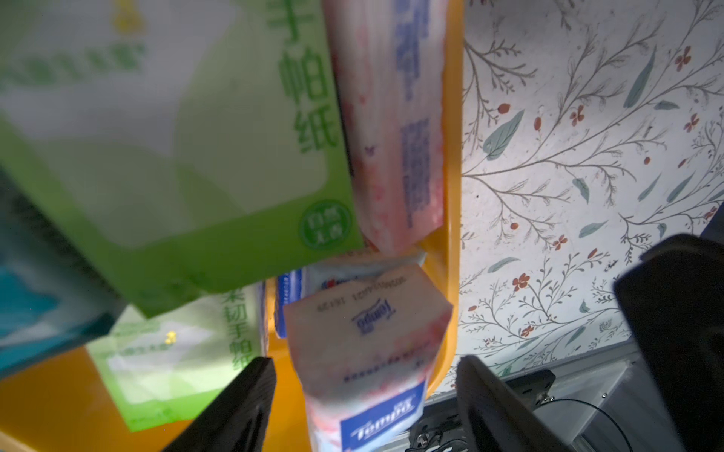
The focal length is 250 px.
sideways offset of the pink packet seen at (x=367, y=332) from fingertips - Right 0.2 cm.
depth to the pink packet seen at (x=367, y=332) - 7.6 cm.
